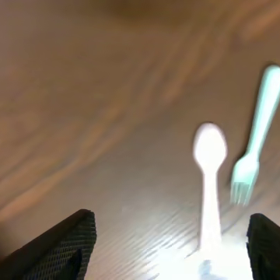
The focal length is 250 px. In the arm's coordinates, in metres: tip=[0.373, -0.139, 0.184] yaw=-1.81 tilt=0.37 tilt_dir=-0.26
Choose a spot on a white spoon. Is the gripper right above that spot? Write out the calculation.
White spoon: pixel (209, 179)
Going straight down, the gripper lands at: (169, 158)
Offset right in the image: about 0.048 m
Offset up in the image: about -0.024 m
Image right, in the arm's axes = (cos(yaw), sin(yaw)) = (cos(-1.81), sin(-1.81)) = (-0.237, -0.972)
Image up, in the arm's axes = (-sin(yaw), cos(yaw)) = (0.972, -0.237)
Move = offset right * image right + offset up * image up = 0.048 * (-0.237, -0.972) + (-0.024) * (0.972, -0.237) = (-0.035, -0.041) m
Target = tip + move = (0.373, -0.139) + (-0.035, -0.041) = (0.338, -0.180) m
Length of the move = sqrt((-0.035)^2 + (-0.041)^2) = 0.054 m
Lined up (within 0.02 m)? 0.054 >= 0.02, so no
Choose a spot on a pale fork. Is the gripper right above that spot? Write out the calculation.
Pale fork: pixel (257, 133)
Going straight down, the gripper lands at: (169, 158)
Offset right in the image: about 0.100 m
Offset up in the image: about 0.030 m
Image right, in the arm's axes = (cos(yaw), sin(yaw)) = (cos(-1.81), sin(-1.81)) = (-0.237, -0.972)
Image up, in the arm's axes = (-sin(yaw), cos(yaw)) = (0.972, -0.237)
Move = offset right * image right + offset up * image up = 0.100 * (-0.237, -0.972) + 0.030 * (0.972, -0.237) = (0.005, -0.104) m
Target = tip + move = (0.373, -0.139) + (0.005, -0.104) = (0.378, -0.243) m
Length of the move = sqrt(0.005^2 + (-0.104)^2) = 0.104 m
Lined up (within 0.02 m)? 0.104 >= 0.02, so no
